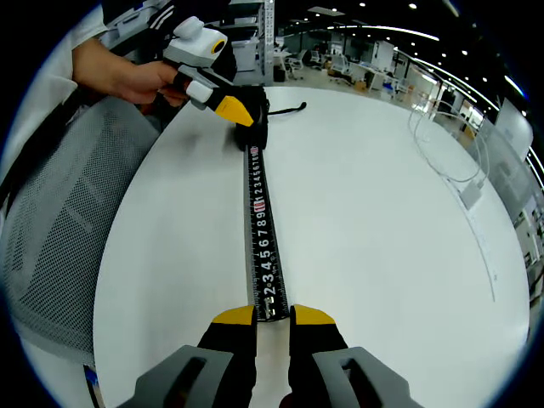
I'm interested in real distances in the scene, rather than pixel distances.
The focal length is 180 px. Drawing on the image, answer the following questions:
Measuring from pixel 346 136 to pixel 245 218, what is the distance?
0.792ft

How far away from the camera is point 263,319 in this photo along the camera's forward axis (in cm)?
10.4

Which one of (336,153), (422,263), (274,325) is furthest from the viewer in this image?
(336,153)

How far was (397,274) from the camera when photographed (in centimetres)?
14.5

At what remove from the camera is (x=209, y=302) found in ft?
0.432

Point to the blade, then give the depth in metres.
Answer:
[259,230], 0.156 metres

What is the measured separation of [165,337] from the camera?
0.108 meters

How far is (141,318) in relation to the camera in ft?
0.373

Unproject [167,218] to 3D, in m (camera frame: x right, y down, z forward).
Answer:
(-0.120, 0.003, 0.177)

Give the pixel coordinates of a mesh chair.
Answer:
(59, 255)

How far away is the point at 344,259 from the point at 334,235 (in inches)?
1.04

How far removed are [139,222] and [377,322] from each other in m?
0.273

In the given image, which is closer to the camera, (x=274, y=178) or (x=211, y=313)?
(x=211, y=313)

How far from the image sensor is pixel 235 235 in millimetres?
169

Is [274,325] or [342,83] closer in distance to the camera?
[274,325]

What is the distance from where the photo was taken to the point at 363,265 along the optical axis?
0.153 m

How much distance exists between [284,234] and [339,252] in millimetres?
56

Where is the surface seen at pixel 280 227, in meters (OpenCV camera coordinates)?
(0.006, 0.011, 0.175)

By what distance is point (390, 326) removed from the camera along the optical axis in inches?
4.59
